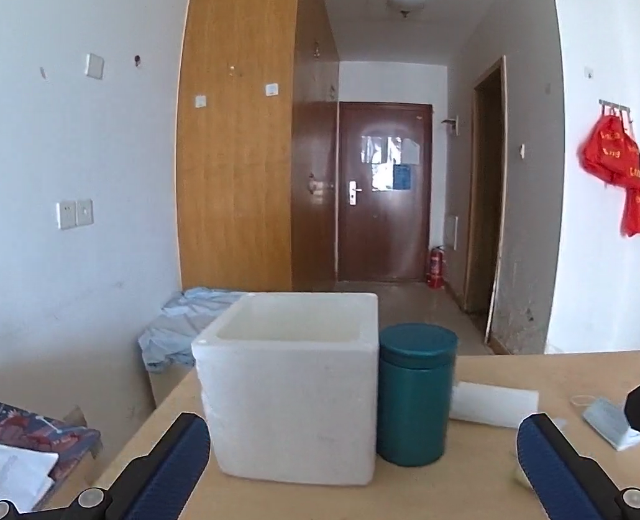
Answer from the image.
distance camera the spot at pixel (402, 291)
3.92 m.

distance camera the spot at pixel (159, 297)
1.65 m.

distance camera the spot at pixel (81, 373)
1.07 m.

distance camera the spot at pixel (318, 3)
2.17 m.

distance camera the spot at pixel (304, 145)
2.05 m.

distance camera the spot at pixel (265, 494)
0.34 m.

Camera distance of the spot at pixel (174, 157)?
1.77 m.

